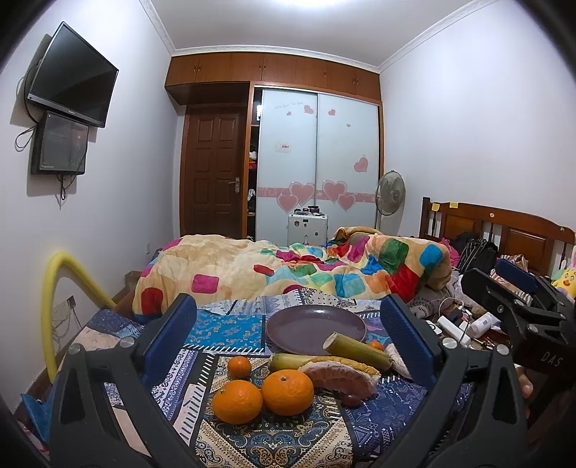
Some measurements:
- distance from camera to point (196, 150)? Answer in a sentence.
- The range from the camera to point (196, 150) is 260.5 centimetres.
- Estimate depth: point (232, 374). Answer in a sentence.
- Seen from the camera, point (232, 374) lies at a depth of 27.3 centimetres.
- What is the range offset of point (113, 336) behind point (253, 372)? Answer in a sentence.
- Seen from the camera, point (113, 336) lies further off than point (253, 372) by about 9.9 centimetres.
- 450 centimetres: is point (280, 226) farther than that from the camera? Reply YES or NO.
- NO.
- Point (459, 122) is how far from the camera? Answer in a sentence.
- Point (459, 122) is at a depth of 114.2 centimetres.
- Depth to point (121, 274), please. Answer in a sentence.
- Along the camera's viewing axis, point (121, 274) is 137.7 centimetres out.
